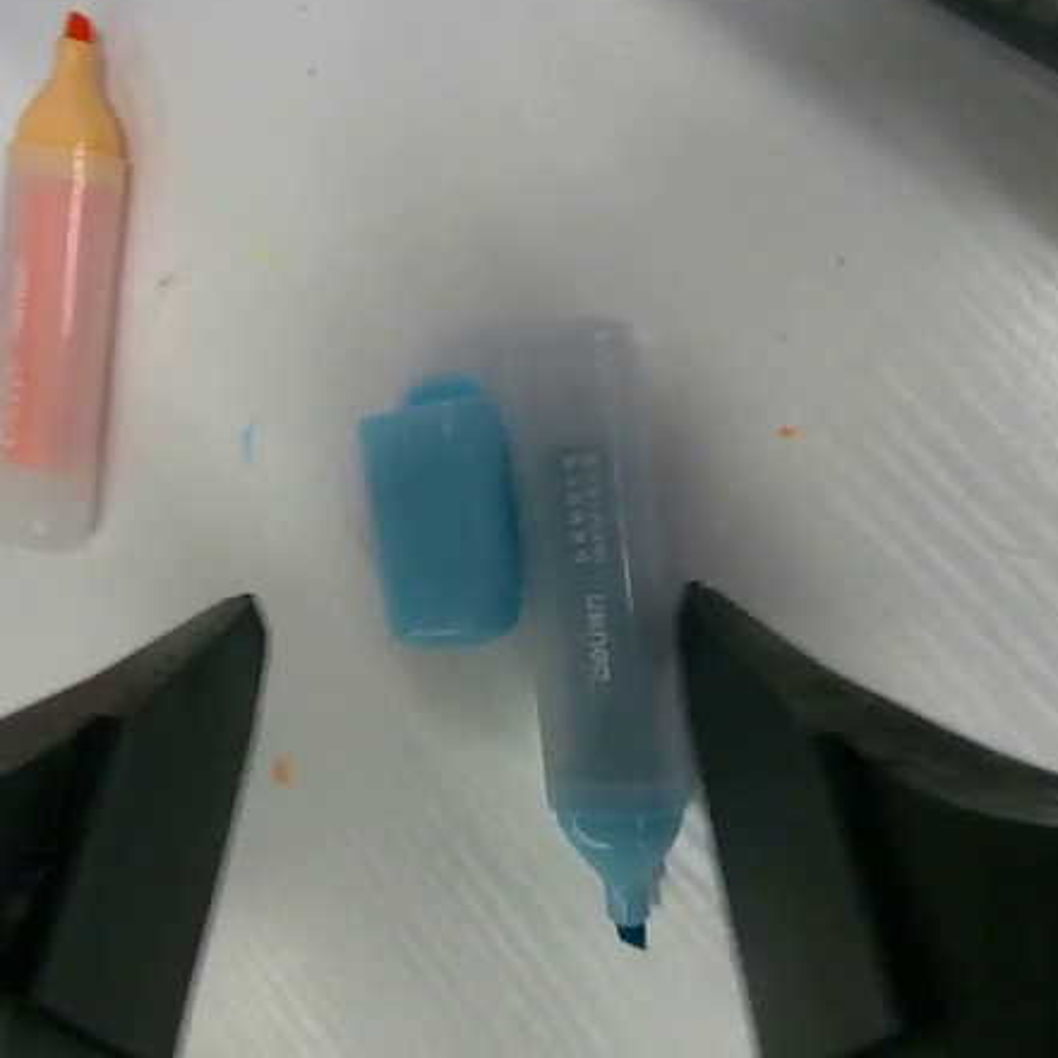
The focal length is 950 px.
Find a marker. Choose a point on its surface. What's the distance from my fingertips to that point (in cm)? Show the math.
Where the fingertips would meet: pixel (470, 612), depth ≈ 14.9 cm
Marker: pixel (63, 200), depth ≈ 17.7 cm
Ahead = object depth - fingertip depth = 17.7 - 14.9 = 2.8 cm
Right of the fingertips ≈ -7.8 cm
Down from the fingertips ≈ -7.4 cm
Total distance = √(ahead² + right² + down²) = √(2.8² + (-7.8)² + (-7.4)²) = 11.1 cm
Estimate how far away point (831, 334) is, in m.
0.143
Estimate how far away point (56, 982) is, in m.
0.079
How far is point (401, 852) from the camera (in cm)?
17.9
